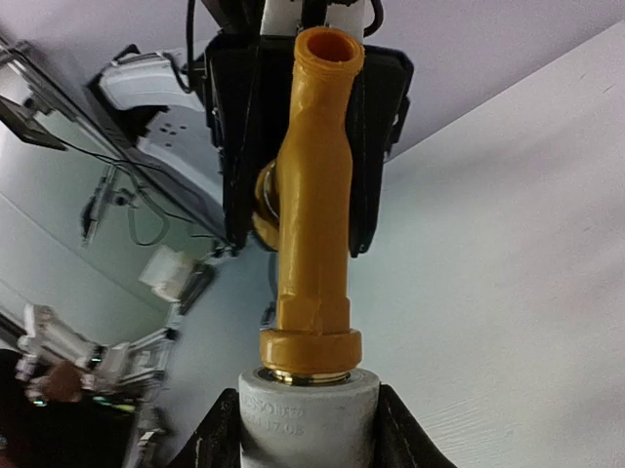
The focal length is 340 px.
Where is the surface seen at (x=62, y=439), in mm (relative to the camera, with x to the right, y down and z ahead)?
(-651, 548, 617)

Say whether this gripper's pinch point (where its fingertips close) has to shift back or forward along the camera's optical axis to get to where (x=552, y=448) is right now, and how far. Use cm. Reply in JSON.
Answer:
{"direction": "forward", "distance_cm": 8.9}

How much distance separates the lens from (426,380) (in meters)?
0.314

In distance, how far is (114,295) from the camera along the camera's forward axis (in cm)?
168.6

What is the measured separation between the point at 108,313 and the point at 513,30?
7.460 feet

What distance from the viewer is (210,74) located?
0.122 metres

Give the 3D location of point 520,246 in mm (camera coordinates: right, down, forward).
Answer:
(243, 13, 327)

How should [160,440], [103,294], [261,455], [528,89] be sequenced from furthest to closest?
[103,294], [160,440], [528,89], [261,455]

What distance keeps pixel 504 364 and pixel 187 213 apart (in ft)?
2.294

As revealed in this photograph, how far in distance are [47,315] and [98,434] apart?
398mm

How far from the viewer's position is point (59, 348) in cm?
81.1

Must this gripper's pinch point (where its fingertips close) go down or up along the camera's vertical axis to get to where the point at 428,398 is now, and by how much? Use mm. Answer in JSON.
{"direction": "down", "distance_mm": 116}

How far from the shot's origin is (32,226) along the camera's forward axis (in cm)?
137.1

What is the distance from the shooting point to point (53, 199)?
4.102ft

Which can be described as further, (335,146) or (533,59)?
(533,59)

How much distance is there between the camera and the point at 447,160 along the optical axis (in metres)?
0.510

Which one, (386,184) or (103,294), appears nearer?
(386,184)

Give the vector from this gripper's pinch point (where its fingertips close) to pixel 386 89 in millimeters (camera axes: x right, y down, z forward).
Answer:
(30, -110, 30)

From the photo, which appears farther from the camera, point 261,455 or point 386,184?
point 386,184

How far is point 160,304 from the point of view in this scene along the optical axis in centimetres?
170.4

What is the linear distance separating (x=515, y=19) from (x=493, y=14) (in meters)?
0.044

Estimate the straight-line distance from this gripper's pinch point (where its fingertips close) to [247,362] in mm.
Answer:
473

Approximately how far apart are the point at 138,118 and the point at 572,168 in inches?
22.64

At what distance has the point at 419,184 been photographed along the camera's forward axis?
20.62 inches

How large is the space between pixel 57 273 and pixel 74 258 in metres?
0.276

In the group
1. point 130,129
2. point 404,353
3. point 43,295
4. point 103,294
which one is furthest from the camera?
point 43,295

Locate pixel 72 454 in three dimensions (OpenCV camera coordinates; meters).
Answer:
(-0.617, 0.586, 0.608)
